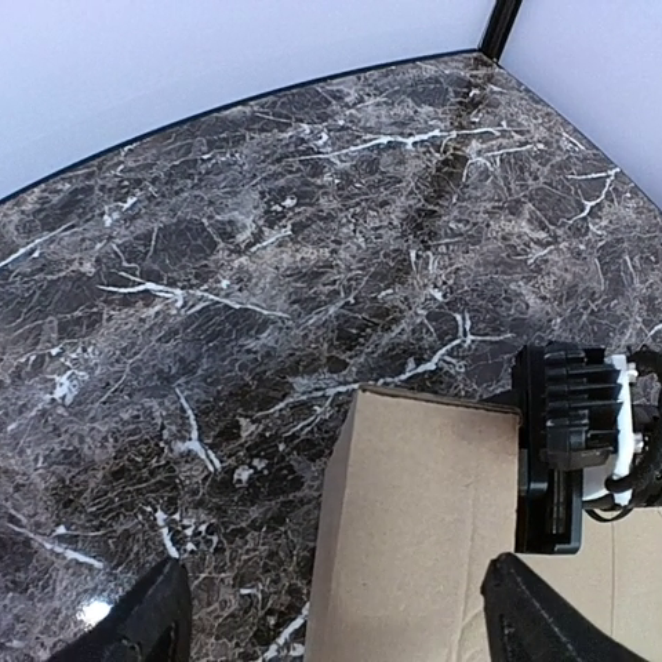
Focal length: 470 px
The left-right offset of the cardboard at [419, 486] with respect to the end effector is 1.0 inches to the right.
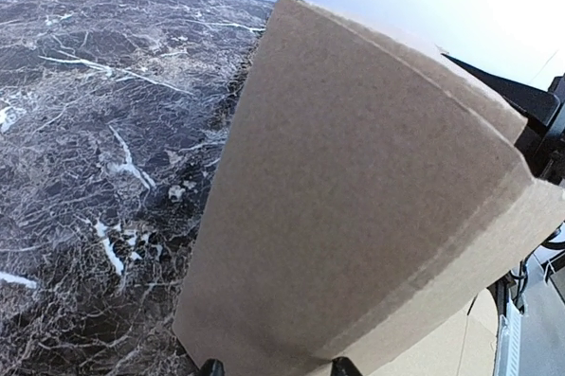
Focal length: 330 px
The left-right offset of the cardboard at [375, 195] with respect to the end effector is 0.8 inches to the right.
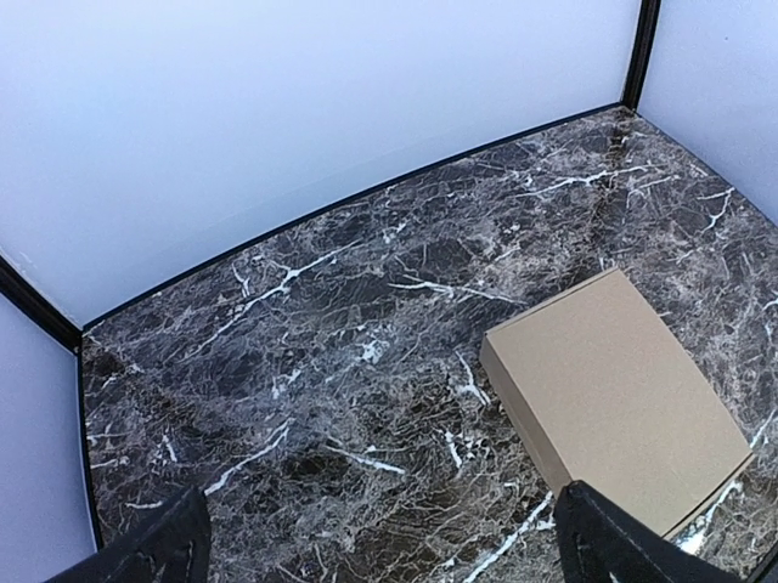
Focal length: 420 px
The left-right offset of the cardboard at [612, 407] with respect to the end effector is 8.2 inches to the right.
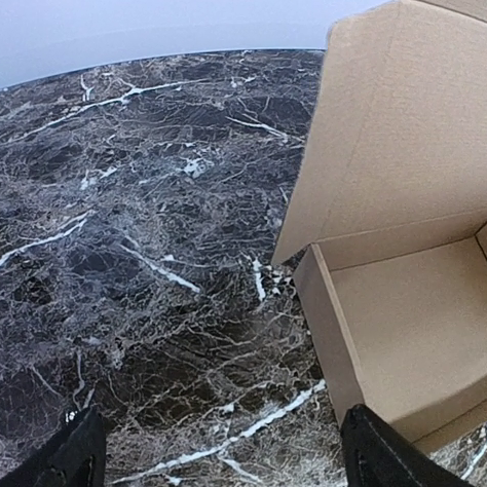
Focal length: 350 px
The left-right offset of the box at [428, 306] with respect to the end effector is 8.0 inches to the right.
